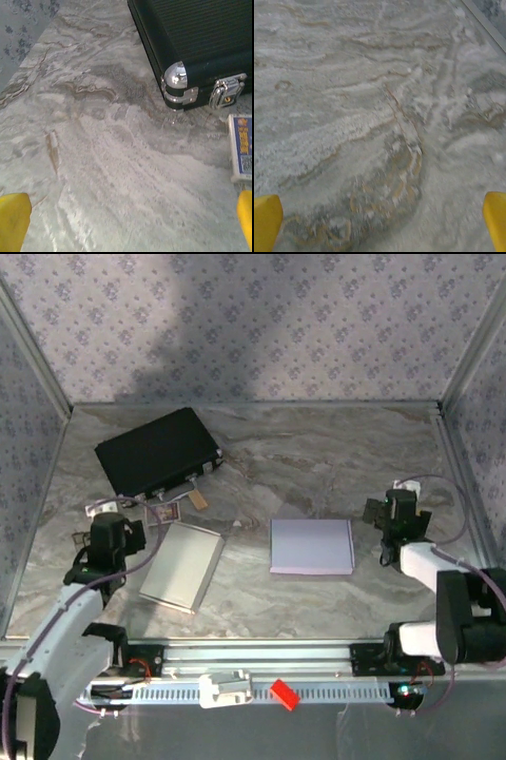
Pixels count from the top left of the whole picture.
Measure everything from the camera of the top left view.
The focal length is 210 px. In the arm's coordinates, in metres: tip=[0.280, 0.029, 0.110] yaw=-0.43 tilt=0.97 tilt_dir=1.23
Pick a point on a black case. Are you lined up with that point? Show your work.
Black case: pixel (221, 42)
Going straight down, the gripper lands at: (147, 222)
Gap right in the image: about 0.071 m
Gap up in the image: about 0.130 m
Image right, in the arm's axes = (cos(yaw), sin(yaw)) = (cos(-0.43), sin(-0.43)) = (0.909, -0.417)
Image up, in the arm's axes = (-sin(yaw), cos(yaw)) = (0.417, 0.909)
Move = gap right * image right + gap up * image up = 0.071 * (0.909, -0.417) + 0.130 * (0.417, 0.909) = (0.119, 0.089) m
New position = tip + move = (0.280, 0.029) + (0.119, 0.089) = (0.399, 0.118) m
Distance to move = sqrt(0.119^2 + 0.089^2) = 0.149 m
Lined up (within 0.02 m)? 0.149 >= 0.02, so no
